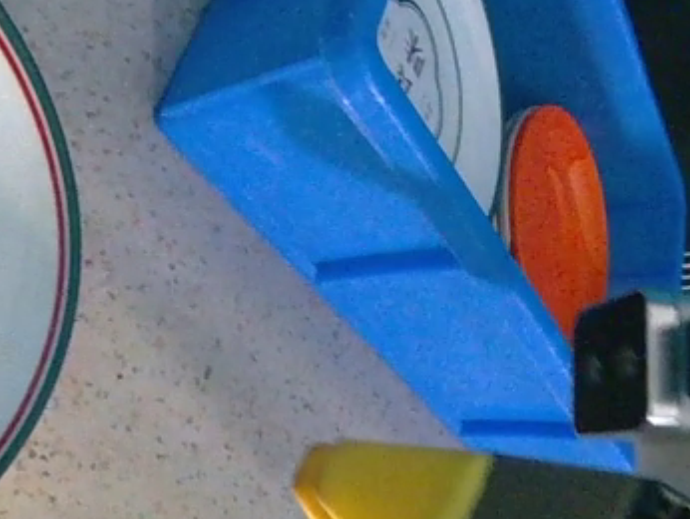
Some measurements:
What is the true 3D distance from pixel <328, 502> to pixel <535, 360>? 16.4 cm
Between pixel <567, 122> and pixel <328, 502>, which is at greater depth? pixel <567, 122>
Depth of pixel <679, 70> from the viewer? 62.0 cm
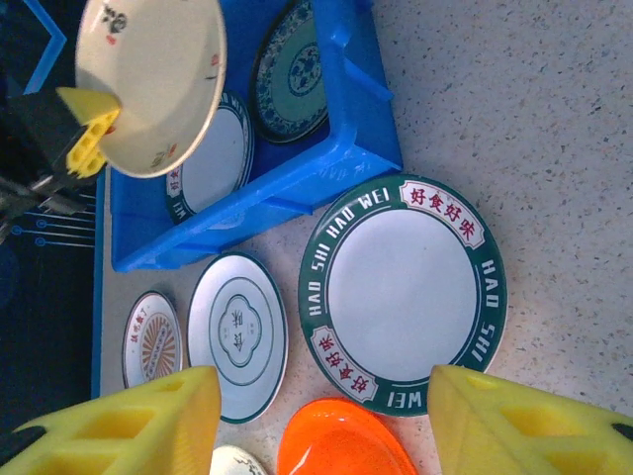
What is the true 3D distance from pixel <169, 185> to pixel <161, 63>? 26.2 cm
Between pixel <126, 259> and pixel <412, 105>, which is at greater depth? pixel <126, 259>
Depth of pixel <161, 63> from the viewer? 28.3 cm
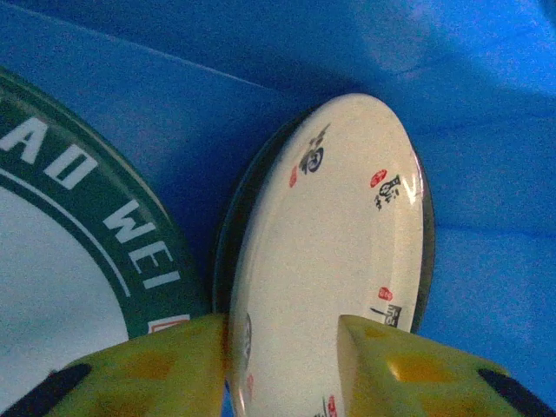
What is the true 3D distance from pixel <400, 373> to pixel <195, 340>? 4.5 cm
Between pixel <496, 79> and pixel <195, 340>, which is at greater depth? pixel <496, 79>
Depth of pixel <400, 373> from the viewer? 7.2 cm
